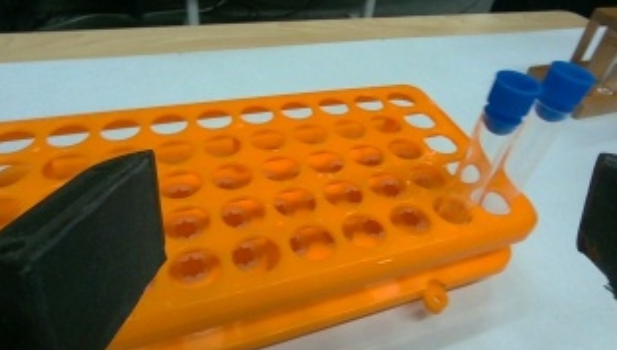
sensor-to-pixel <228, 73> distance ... 350 millimeters
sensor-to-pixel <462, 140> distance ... 230 millimeters
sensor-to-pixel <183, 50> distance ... 412 millimeters
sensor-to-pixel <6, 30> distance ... 1274 millimeters
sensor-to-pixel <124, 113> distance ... 220 millimeters
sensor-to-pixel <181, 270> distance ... 160 millimeters
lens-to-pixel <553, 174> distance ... 295 millimeters
